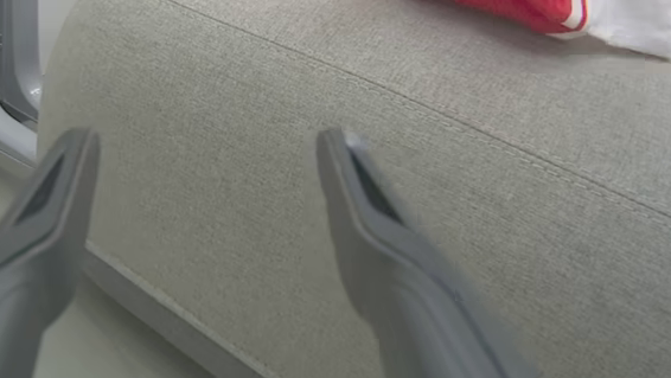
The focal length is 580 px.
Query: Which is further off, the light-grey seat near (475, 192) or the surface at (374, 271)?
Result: The light-grey seat near (475, 192)
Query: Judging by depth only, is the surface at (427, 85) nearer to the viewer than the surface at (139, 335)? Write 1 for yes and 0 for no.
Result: 1
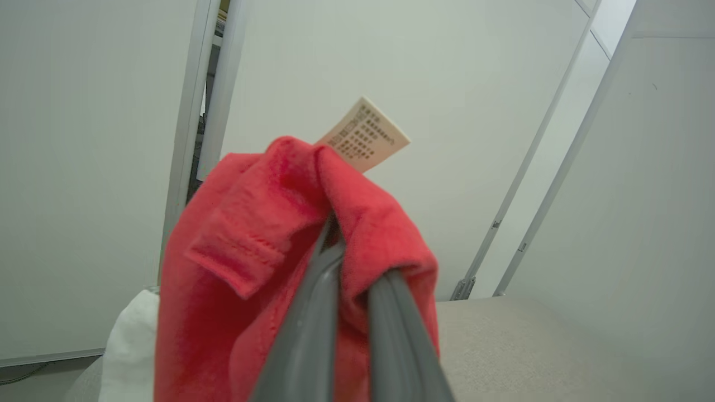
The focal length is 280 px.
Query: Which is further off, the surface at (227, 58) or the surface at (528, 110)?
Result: The surface at (528, 110)
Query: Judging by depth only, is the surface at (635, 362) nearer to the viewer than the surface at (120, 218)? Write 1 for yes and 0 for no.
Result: 0
